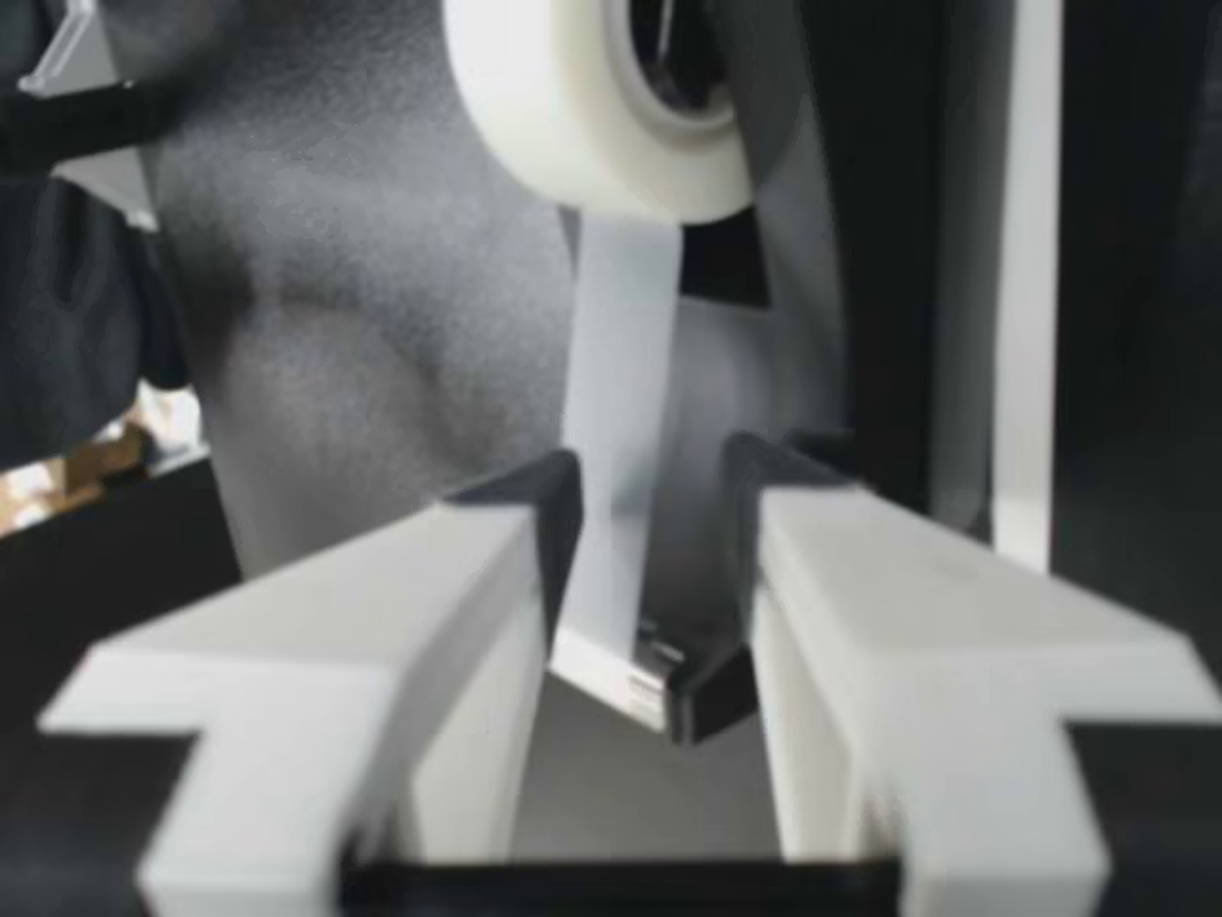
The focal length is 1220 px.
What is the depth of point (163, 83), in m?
0.354
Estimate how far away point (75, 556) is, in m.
1.782
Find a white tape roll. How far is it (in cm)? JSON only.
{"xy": [571, 94], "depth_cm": 13.9}
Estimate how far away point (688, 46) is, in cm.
14.3
